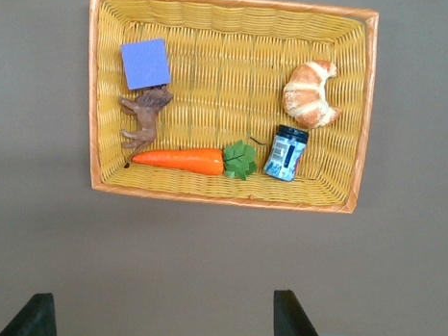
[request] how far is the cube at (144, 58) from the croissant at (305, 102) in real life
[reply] ~0.236 meters
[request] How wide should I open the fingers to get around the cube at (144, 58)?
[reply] My estimate is 0.059 meters.
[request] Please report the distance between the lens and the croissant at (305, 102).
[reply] 0.533 meters or so.
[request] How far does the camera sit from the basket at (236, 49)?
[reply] It's 0.565 meters away.
